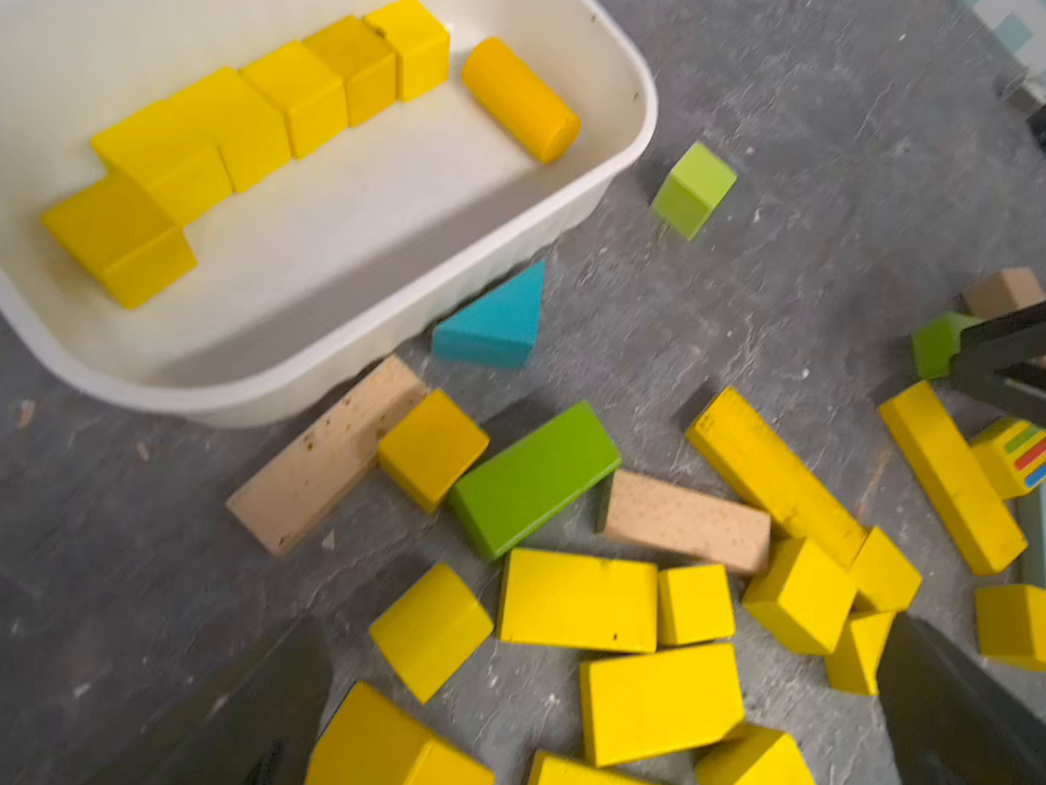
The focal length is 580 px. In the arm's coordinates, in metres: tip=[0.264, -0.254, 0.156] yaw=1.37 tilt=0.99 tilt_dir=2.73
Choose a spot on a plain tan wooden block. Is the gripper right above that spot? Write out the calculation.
Plain tan wooden block: pixel (292, 493)
Where the gripper would land: (481, 654)
Error right in the picture ≈ -0.072 m
Error up in the picture ≈ 0.047 m
Picture right, in the arm's axes = (cos(yaw), sin(yaw)) = (cos(1.37), sin(1.37)) = (0.199, 0.980)
Picture up, in the arm's axes = (-sin(yaw), cos(yaw)) = (-0.980, 0.199)
Move = error right × picture right + error up × picture up = -0.072 × (0.199, 0.980) + 0.047 × (-0.980, 0.199) = (-0.060, -0.061) m
Target = tip + move = (0.264, -0.254) + (-0.060, -0.061) = (0.204, -0.315) m
Distance to move = √((-0.060)² + (-0.061)²) = 0.086 m
Lined up (within 0.02 m)? 0.086 ≥ 0.02, so no
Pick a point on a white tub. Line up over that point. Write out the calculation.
White tub: pixel (385, 225)
Where the gripper would land: (481, 654)
Error right in the picture ≈ -0.060 m
Error up in the picture ≈ 0.164 m
Picture right, in the arm's axes = (cos(yaw), sin(yaw)) = (cos(1.37), sin(1.37)) = (0.199, 0.980)
Picture up, in the arm's axes = (-sin(yaw), cos(yaw)) = (-0.980, 0.199)
Move = error right × picture right + error up × picture up = -0.060 × (0.199, 0.980) + 0.164 × (-0.980, 0.199) = (-0.173, -0.026) m
Target = tip + move = (0.264, -0.254) + (-0.173, -0.026) = (0.091, -0.280) m
Distance to move = √((-0.173)² + (-0.026)²) = 0.175 m
Lined up to begin with (within 0.02 m)? 0.175 ≥ 0.02, so no
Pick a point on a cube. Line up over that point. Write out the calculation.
Cube: pixel (114, 229)
Where the gripper would land: (481, 654)
Error right in the picture ≈ -0.145 m
Error up in the picture ≈ 0.124 m
Picture right, in the arm's axes = (cos(yaw), sin(yaw)) = (cos(1.37), sin(1.37)) = (0.199, 0.980)
Picture up, in the arm's axes = (-sin(yaw), cos(yaw)) = (-0.980, 0.199)
Move = error right × picture right + error up × picture up = -0.145 × (0.199, 0.980) + 0.124 × (-0.980, 0.199) = (-0.150, -0.117) m
Target = tip + move = (0.264, -0.254) + (-0.150, -0.117) = (0.114, -0.371) m
Distance to move = √((-0.150)² + (-0.117)²) = 0.190 m
Lined up to begin with (within 0.02 m)? 0.190 ≥ 0.02, so no
